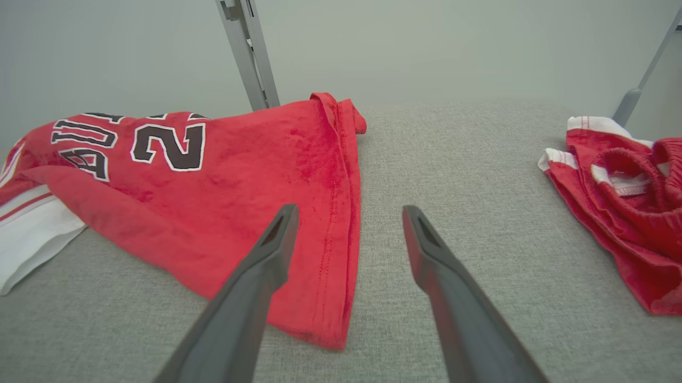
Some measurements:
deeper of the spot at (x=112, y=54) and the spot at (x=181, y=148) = The spot at (x=112, y=54).
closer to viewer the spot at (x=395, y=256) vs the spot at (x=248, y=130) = The spot at (x=395, y=256).
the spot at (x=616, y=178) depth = 20.0 cm.
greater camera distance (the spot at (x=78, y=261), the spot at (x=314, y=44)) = The spot at (x=314, y=44).
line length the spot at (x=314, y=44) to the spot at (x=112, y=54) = 48.4 cm.
